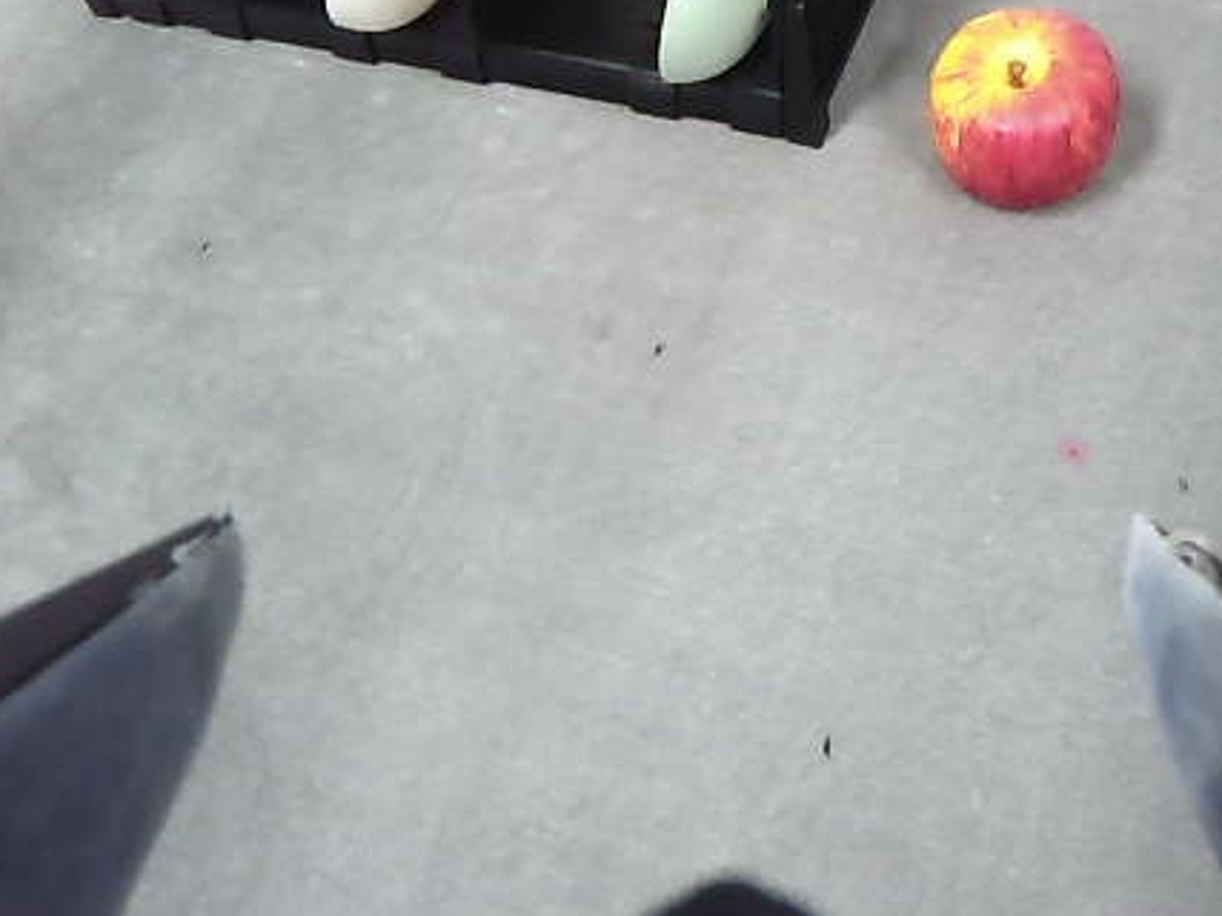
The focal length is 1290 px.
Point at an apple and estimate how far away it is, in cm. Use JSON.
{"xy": [1025, 78], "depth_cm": 47.3}
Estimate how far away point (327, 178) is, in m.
0.58
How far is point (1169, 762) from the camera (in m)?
0.39
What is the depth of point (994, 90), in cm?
47.1
